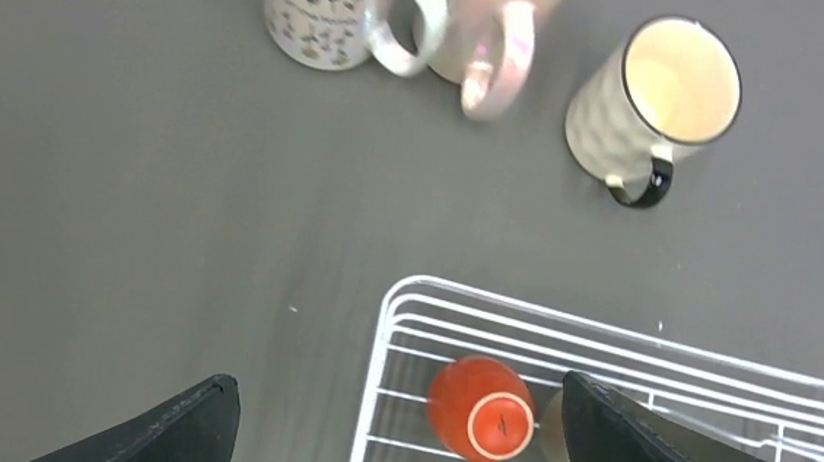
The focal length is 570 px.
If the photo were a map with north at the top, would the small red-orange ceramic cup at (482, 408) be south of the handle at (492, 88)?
yes

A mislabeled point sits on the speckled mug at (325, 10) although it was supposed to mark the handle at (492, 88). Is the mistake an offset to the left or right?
left

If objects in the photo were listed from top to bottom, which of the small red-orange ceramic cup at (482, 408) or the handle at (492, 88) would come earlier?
the handle

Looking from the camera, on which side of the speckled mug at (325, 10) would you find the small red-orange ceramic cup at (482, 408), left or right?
right

